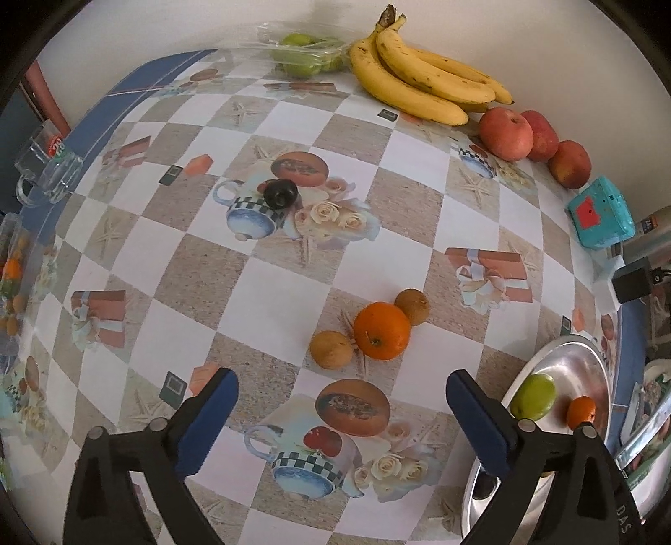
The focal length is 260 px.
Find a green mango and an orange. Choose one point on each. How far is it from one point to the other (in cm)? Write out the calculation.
Green mango: at (532, 402), depth: about 14.9 cm
Orange: at (383, 326), depth: about 15.2 cm
Difference in the image plane: about 14.3 cm
Depth difference = 15.2 - 14.9 = 0.3 cm
Distance = sqrt(difference in the image plane^2 + depth difference^2) = sqrt(14.3^2 + 0.3^2) = 14.3 cm
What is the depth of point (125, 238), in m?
0.180
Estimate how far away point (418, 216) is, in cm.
20.9
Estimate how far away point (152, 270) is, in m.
0.176
